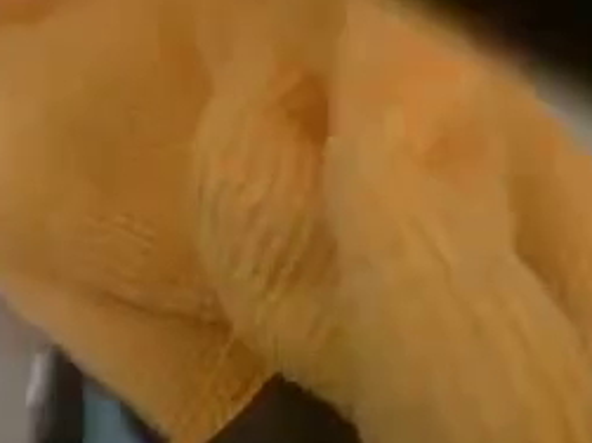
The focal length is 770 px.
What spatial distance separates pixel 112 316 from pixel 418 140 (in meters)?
0.056

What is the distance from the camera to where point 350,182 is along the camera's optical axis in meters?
0.085

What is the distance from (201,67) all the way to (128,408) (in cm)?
5.4

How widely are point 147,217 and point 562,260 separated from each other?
64 millimetres

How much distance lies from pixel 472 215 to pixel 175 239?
47 millimetres

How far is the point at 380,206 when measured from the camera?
0.271ft

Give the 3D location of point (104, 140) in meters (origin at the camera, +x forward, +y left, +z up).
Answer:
(0.116, 0.029, 0.012)

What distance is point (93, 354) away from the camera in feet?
0.385

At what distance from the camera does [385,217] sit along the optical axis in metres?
0.082

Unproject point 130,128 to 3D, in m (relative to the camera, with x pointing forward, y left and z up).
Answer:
(0.117, 0.025, 0.014)

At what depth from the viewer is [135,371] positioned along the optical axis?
4.55 inches

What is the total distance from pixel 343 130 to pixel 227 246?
2.0 cm

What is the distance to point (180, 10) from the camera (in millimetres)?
122

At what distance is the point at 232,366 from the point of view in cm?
11.1

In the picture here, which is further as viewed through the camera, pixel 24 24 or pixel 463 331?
pixel 24 24

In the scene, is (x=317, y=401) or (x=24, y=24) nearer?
(x=317, y=401)

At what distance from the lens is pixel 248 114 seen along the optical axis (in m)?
0.098

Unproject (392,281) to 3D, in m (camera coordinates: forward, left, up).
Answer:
(0.078, -0.010, -0.006)

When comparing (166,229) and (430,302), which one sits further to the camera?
(166,229)

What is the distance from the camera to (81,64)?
12.0 centimetres

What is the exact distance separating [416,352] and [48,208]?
0.065 metres
